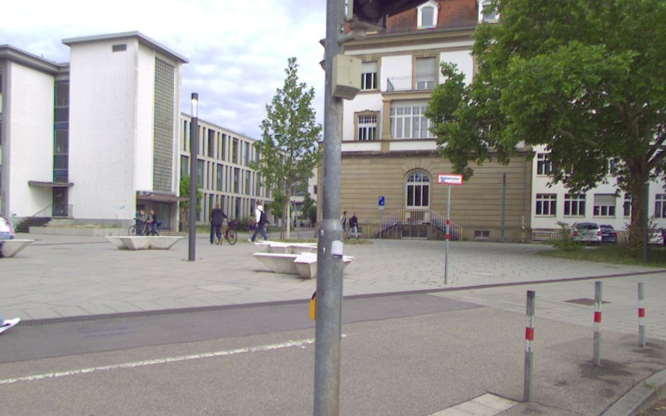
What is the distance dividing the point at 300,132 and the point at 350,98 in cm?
2579

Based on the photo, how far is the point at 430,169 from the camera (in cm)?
4070

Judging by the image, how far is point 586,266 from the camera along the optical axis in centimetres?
1917

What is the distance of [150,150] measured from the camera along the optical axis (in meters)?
39.5

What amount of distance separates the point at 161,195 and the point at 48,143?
9.11m

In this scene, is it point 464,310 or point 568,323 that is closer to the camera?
point 568,323

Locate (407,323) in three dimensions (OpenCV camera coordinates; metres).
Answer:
(1.01, 1.53, 8.00)

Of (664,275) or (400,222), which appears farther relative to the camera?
(400,222)

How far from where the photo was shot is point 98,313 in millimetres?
7475

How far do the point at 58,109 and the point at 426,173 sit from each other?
26147mm

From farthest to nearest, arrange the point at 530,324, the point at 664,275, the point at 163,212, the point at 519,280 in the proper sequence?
the point at 163,212 → the point at 664,275 → the point at 519,280 → the point at 530,324

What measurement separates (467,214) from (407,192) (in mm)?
4341

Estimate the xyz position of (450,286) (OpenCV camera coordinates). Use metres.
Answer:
(2.43, 1.60, 12.30)

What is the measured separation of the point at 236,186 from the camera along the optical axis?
259ft

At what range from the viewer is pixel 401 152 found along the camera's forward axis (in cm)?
4135

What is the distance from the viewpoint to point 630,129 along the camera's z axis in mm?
26495

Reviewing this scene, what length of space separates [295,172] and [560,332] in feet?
79.9

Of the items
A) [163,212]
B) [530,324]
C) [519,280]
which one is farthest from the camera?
[163,212]

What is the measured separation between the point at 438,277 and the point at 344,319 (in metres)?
6.30

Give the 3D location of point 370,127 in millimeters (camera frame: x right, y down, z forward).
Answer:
(3200, -6794, 51354)

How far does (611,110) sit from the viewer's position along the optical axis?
28.2 m

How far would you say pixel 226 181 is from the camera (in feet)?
247

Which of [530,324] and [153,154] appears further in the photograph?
[153,154]
